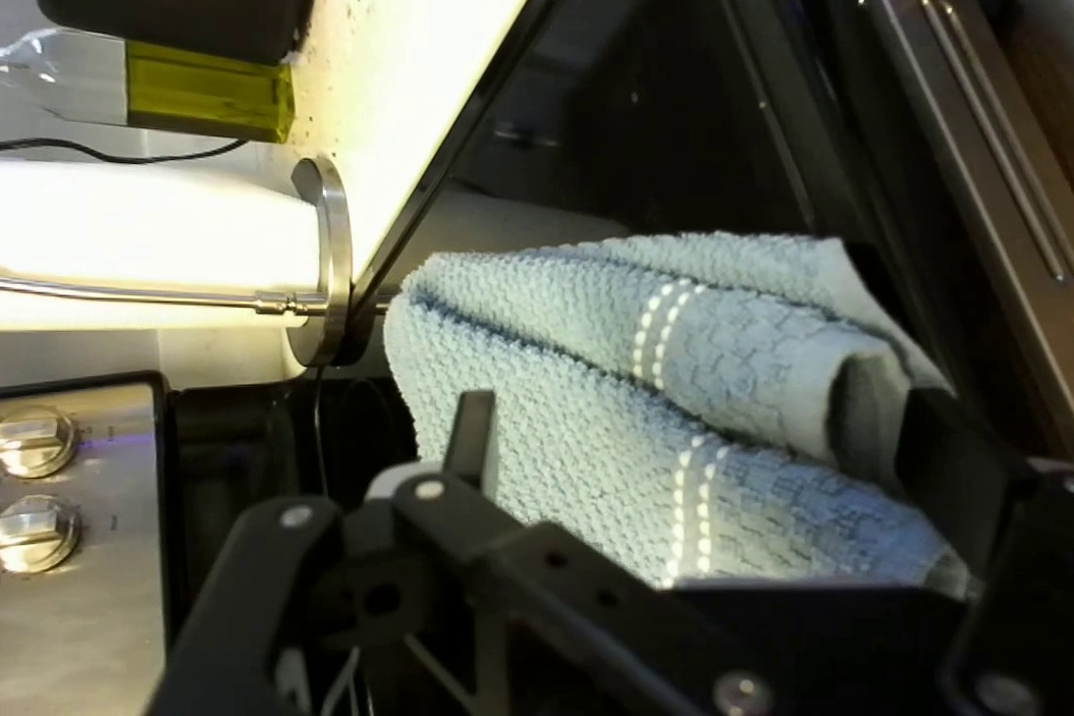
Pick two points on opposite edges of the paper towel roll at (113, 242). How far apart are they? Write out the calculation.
True size ≈ 11.5 cm
Endpoints: (113, 165), (113, 328)
Apparent size = 328 - 165 = 163 px
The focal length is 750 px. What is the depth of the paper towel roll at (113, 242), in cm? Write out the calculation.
Distance from the camera = focal length * true size / apparent size = 750 * 11.5 / 163 = 52.9 cm
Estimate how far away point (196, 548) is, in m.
0.581
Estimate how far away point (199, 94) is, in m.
0.660
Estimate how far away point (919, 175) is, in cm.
19.8
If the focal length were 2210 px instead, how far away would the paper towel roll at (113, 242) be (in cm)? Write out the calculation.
Distance from the camera = focal length * true size / apparent size = 2210 * 11.5 / 163 = 155.9 cm
